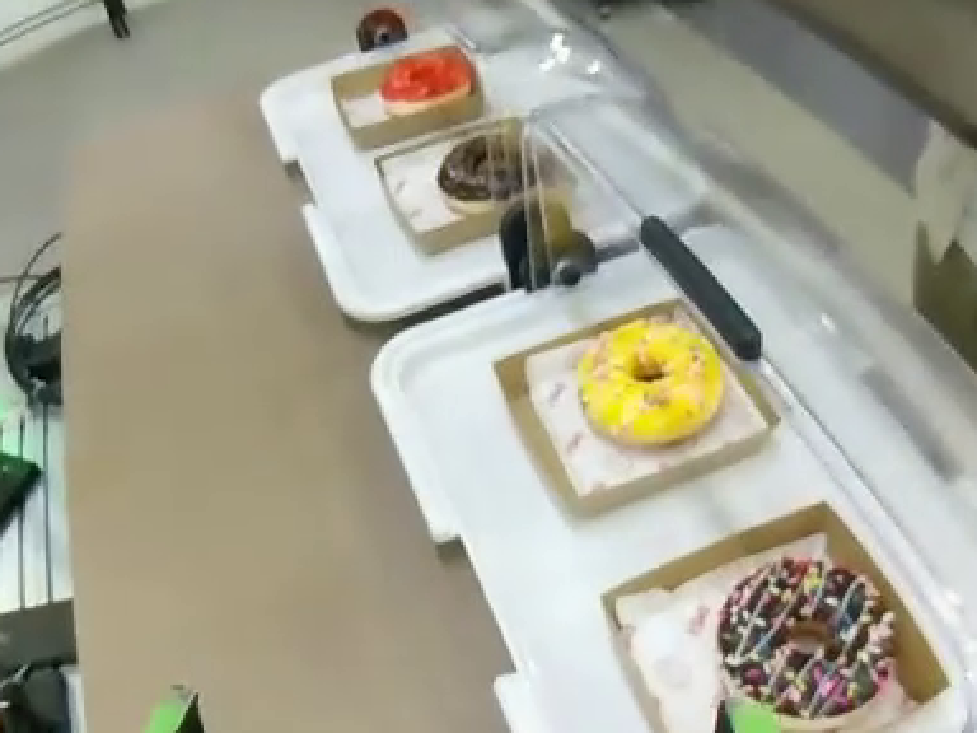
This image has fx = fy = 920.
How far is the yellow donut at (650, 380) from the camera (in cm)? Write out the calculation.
True size ≈ 9.1 cm
Opposite edges: (581, 384), (723, 384)
Size in pixels = 723 − 581 = 142 px
Depth = focal length × true size ÷ size in pixels = 920 × 9.1 ÷ 142 = 59.0 cm
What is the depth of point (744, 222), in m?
0.429
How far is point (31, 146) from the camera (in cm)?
327.6
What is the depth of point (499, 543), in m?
0.547
